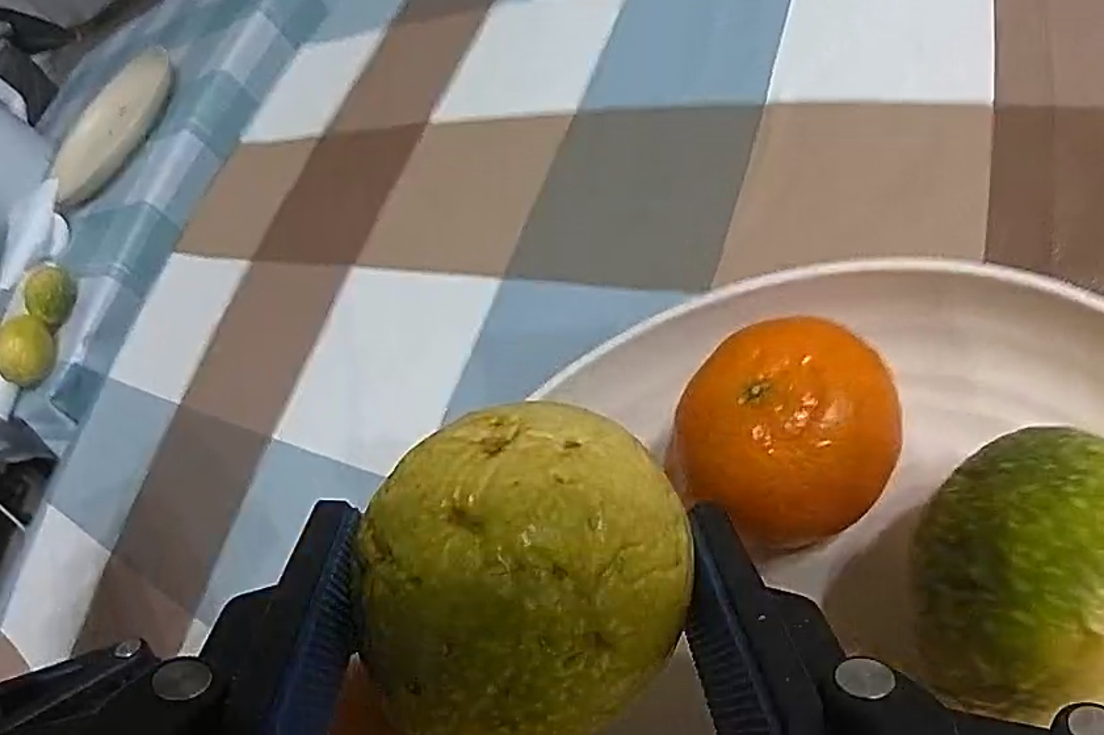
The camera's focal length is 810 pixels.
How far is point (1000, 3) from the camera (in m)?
0.189
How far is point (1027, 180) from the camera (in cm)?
16.3
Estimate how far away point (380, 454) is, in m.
0.225
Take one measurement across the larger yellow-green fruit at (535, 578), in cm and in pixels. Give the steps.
True span ≈ 4.2 cm
Opposite edges: (357, 600), (692, 560)
Span in the image = √((692 − 357)² + (600 − 560)²) = 337 px
